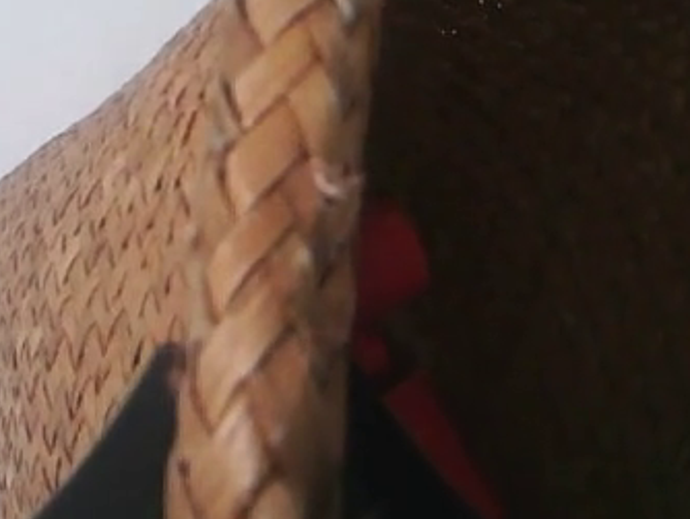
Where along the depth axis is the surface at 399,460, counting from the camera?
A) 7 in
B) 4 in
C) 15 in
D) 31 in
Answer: B
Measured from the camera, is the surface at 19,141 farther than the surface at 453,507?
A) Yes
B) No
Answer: A
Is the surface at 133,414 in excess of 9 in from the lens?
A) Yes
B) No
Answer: B
